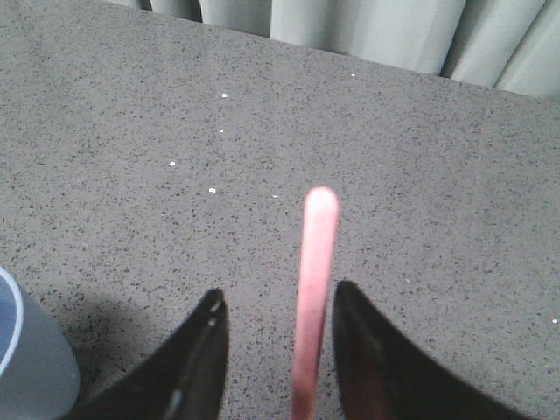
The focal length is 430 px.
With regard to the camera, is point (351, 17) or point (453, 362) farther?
point (351, 17)

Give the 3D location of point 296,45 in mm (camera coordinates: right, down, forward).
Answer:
(20, -165, 465)

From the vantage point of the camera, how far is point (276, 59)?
45.1 cm

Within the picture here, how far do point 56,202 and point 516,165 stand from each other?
382mm

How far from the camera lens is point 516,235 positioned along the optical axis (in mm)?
331

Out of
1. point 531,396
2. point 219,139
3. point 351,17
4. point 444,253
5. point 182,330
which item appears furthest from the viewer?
point 351,17

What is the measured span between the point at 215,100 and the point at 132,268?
184mm

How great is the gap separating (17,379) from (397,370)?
173 mm

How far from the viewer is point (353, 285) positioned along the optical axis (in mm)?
109

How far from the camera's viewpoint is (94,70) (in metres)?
0.439

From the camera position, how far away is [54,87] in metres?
0.424

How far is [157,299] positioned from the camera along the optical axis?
29.8 cm

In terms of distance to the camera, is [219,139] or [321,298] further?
[219,139]

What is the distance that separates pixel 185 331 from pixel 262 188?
26.9cm

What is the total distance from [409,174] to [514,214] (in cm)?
8.5

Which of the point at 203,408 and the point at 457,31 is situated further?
the point at 457,31

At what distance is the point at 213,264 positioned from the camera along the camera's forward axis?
0.315 metres

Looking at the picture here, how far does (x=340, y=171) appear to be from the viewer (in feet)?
1.202

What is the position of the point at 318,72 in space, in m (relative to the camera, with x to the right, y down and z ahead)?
(0.042, -0.130, 0.440)

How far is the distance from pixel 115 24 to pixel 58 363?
0.391m

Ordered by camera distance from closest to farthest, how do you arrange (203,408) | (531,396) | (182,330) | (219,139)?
1. (203,408)
2. (182,330)
3. (531,396)
4. (219,139)

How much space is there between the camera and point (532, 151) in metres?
0.380

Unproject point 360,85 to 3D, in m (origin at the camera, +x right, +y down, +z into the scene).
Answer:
(0.082, -0.114, 0.429)
